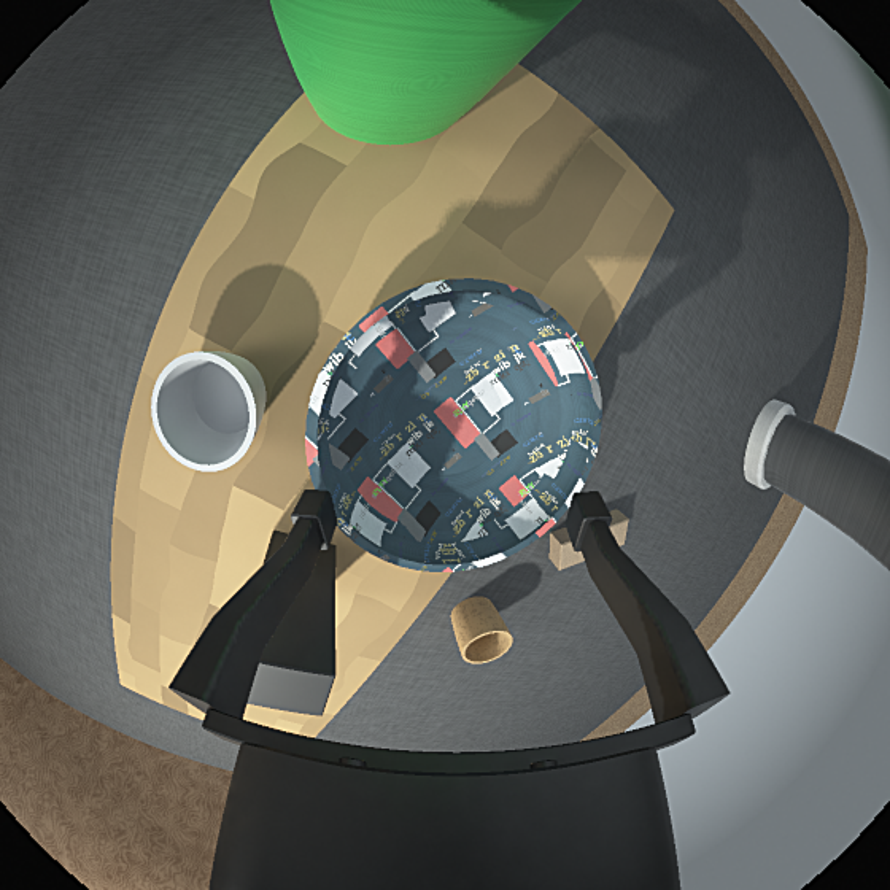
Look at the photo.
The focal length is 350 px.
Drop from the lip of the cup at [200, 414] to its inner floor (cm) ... 3 cm
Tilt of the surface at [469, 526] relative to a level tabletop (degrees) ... 40 deg
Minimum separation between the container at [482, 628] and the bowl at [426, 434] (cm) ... 5 cm
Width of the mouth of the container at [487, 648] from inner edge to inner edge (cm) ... 3 cm
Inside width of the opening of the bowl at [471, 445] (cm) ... 12 cm
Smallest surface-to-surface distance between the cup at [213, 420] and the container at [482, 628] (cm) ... 16 cm
